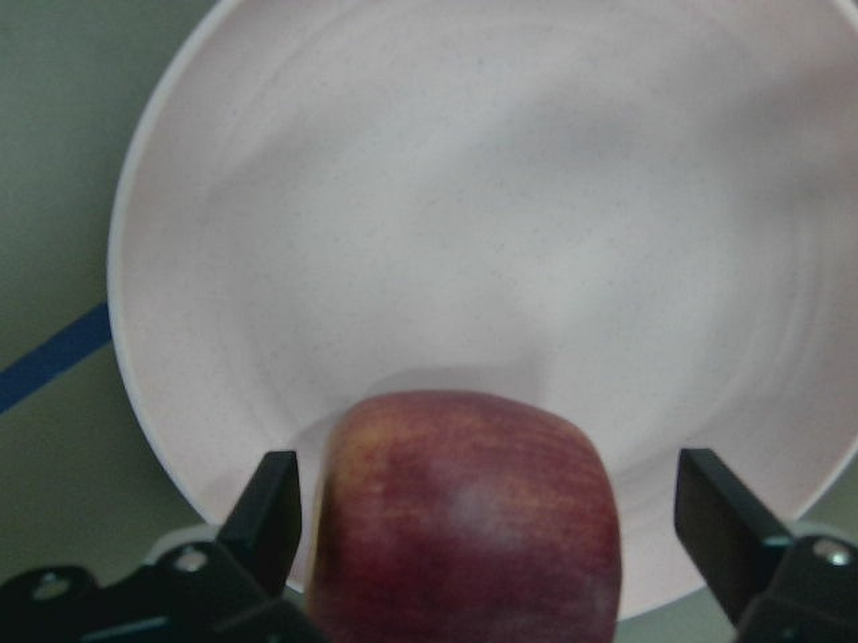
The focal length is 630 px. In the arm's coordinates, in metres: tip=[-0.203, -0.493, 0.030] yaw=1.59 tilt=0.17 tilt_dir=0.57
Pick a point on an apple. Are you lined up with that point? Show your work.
Apple: at (469, 525)
Going straight down, the gripper lands at: (484, 471)
Error right in the picture ≈ -0.009 m
Error up in the picture ≈ 0.016 m (measured parallel to the ground, though from here the point appears below the landing spot)
Picture right, in the arm's axes = (cos(yaw), sin(yaw)) = (cos(1.59), sin(1.59)) = (-0.019, 1.000)
Picture up, in the arm's axes = (-sin(yaw), cos(yaw)) = (-1.000, -0.019)
Move = error right * picture right + error up * picture up = -0.009 * (-0.019, 1.000) + 0.016 * (-1.000, -0.019) = (-0.016, -0.009) m
Target = tip + move = (-0.203, -0.493) + (-0.016, -0.009) = (-0.219, -0.502) m
Length of the move = sqrt((-0.016)^2 + (-0.009)^2) = 0.018 m
Lined up (within 0.02 m)? 0.018 < 0.02, so yes
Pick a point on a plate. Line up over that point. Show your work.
Plate: at (579, 208)
Going straight down, the gripper lands at: (484, 471)
Error right in the picture ≈ 0.027 m
Error up in the picture ≈ 0.062 m
Picture right, in the arm's axes = (cos(yaw), sin(yaw)) = (cos(1.59), sin(1.59)) = (-0.019, 1.000)
Picture up, in the arm's axes = (-sin(yaw), cos(yaw)) = (-1.000, -0.019)
Move = error right * picture right + error up * picture up = 0.027 * (-0.019, 1.000) + 0.062 * (-1.000, -0.019) = (-0.063, 0.026) m
Target = tip + move = (-0.203, -0.493) + (-0.063, 0.026) = (-0.266, -0.467) m
Length of the move = sqrt((-0.063)^2 + 0.026^2) = 0.068 m
Lined up before the move (within 0.02 m)? 0.068 >= 0.02, so no
